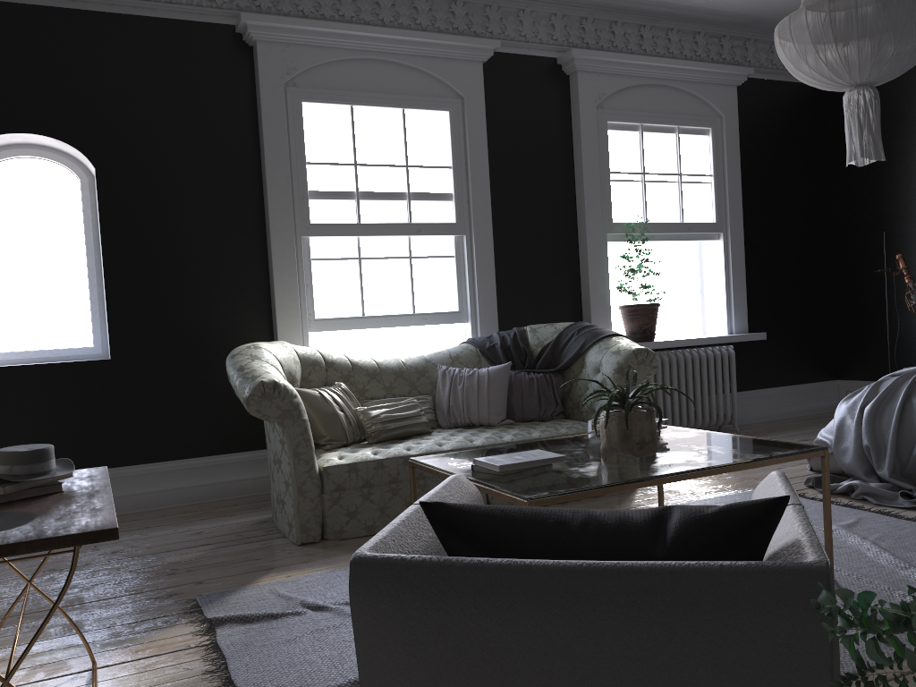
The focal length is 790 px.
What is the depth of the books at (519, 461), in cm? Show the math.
Edge pixels: (480, 467), (564, 454)
Actual span: about 34.3 cm
Apparent span = sqrt((564 - 480)^2 + (467 - 454)^2) = 85 px
Distance from the camera = focal length * actual span / apparent span = 790 * 34.3 / 85 = 318.8 cm
